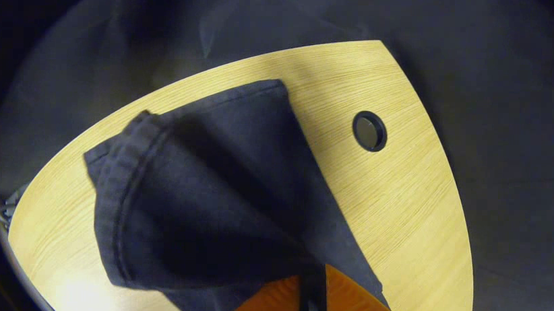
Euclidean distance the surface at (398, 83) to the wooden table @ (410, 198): 238mm
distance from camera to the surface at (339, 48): 311mm
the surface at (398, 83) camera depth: 331mm
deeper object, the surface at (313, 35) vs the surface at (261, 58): the surface at (313, 35)
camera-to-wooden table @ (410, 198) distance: 283mm
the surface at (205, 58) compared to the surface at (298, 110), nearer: the surface at (298, 110)
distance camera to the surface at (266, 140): 233mm
